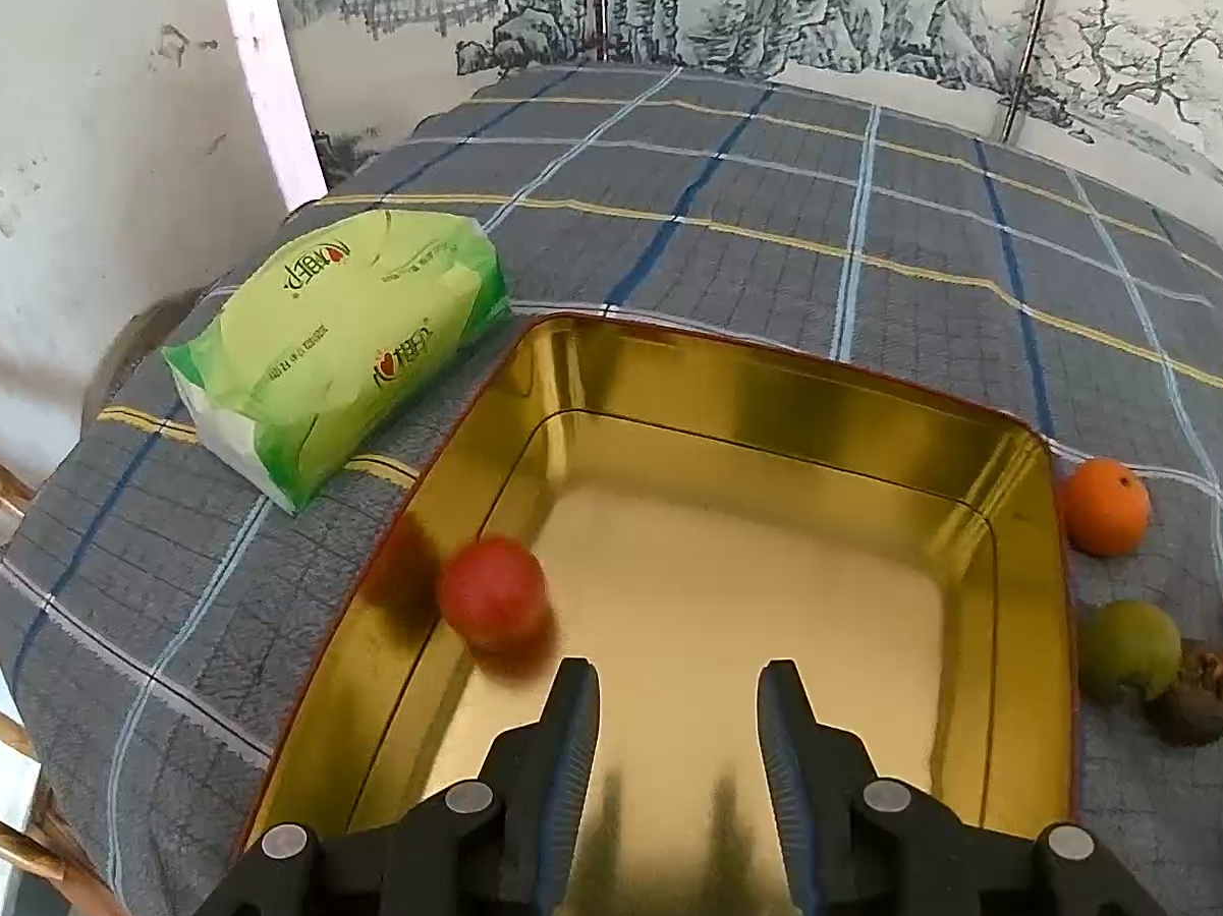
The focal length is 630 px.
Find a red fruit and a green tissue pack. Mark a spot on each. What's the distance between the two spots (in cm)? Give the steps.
Red fruit: at (492, 593), depth ≈ 16.6 cm
Green tissue pack: at (347, 336), depth ≈ 19.8 cm
Offset across the image ≈ 11.1 cm
Depth offset = 19.8 - 16.6 = 3.2 cm
Total distance = sqrt(offset across the image^2 + depth offset^2) = sqrt(11.1^2 + 3.2^2) = 11.6 cm
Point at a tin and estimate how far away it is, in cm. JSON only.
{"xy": [1032, 478], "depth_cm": 17.8}
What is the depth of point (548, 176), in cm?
36.6
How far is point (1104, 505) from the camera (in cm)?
19.4
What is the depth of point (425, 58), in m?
0.614
